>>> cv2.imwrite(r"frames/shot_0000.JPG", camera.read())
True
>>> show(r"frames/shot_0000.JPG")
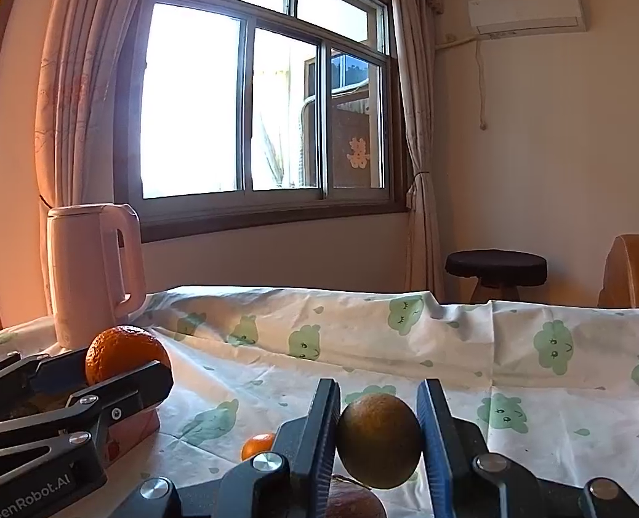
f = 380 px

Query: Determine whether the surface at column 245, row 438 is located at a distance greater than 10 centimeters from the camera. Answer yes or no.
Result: Yes.
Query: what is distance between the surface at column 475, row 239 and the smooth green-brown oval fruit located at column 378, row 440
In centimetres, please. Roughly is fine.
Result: About 258 centimeters.
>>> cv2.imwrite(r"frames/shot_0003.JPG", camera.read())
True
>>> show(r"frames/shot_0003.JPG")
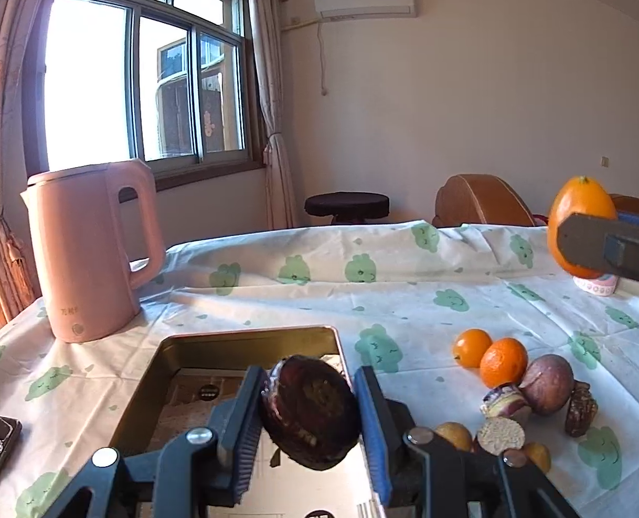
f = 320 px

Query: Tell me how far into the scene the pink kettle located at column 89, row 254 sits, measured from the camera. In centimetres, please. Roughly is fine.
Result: About 31 centimeters.
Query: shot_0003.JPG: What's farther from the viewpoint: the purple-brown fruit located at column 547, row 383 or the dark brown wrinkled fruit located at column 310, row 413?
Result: The purple-brown fruit.
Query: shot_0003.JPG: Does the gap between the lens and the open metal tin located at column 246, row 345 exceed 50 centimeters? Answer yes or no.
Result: No.
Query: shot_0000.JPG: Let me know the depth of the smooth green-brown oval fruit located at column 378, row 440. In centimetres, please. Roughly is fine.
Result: About 9 centimeters.
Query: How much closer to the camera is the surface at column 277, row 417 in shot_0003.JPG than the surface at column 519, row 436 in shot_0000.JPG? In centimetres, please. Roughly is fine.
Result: 16 centimeters.
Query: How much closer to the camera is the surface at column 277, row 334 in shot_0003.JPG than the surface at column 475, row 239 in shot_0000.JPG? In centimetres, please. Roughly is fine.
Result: 219 centimeters.
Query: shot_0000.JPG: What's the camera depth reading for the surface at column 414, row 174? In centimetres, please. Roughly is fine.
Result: About 237 centimeters.
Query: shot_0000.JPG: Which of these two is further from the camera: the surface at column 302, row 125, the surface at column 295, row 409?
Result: The surface at column 302, row 125.
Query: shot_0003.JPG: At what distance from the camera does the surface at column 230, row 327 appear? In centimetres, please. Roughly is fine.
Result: About 35 centimeters.
